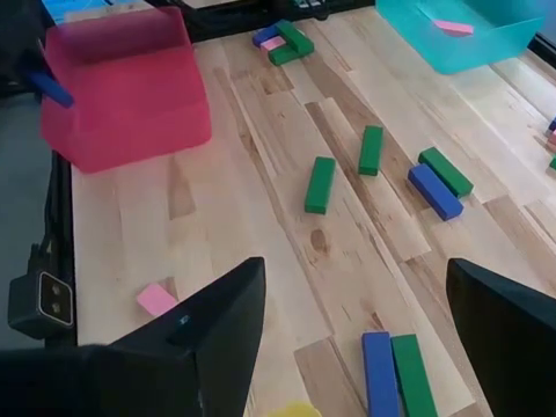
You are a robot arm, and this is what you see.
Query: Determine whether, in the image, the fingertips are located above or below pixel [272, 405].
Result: above
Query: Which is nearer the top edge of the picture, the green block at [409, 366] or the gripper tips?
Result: the gripper tips
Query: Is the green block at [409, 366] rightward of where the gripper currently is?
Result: yes
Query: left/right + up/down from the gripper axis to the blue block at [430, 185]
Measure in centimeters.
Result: 10.6 cm right / 7.4 cm down
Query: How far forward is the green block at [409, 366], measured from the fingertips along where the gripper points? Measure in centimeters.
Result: 16.3 cm
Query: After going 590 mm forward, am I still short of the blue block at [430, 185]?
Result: no
